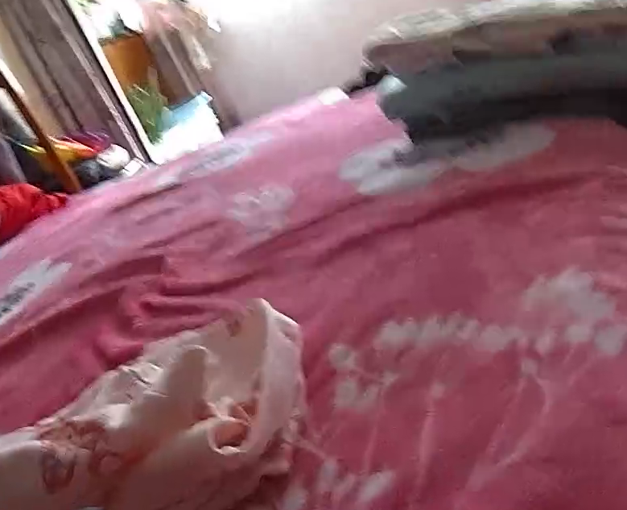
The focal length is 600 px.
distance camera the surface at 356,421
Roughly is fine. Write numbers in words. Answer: nine inches
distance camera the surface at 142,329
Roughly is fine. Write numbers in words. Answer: sixteen inches
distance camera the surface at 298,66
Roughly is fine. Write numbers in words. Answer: one hundred thirty-two inches
